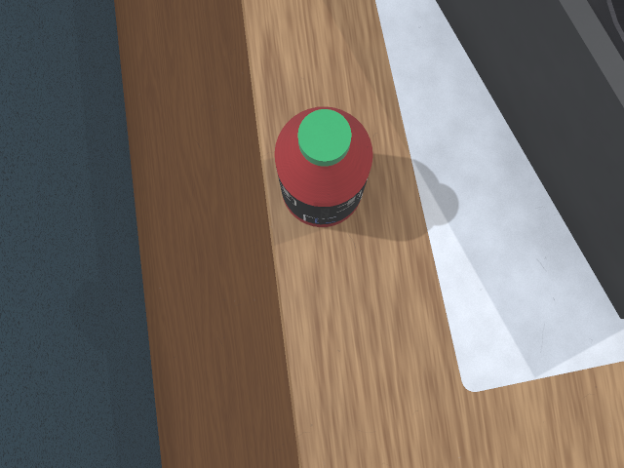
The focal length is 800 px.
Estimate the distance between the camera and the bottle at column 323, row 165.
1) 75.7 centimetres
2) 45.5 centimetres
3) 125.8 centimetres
2

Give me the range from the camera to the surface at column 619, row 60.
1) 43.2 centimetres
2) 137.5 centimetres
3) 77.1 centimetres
1

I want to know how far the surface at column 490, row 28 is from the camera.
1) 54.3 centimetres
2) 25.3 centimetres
1

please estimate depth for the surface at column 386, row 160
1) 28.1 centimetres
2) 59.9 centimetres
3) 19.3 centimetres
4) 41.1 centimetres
2

